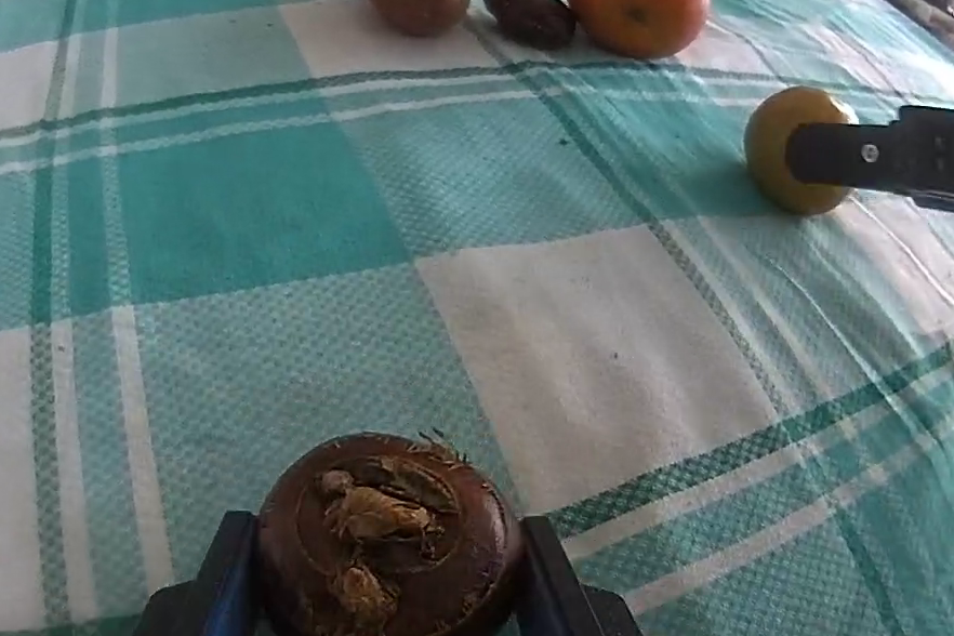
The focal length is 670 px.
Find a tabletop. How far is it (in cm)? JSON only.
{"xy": [230, 207], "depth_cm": 18.4}
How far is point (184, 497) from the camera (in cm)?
13.1
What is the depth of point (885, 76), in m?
0.343
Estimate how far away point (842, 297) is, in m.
0.188
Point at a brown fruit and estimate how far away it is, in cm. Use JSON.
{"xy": [389, 574], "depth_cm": 9.8}
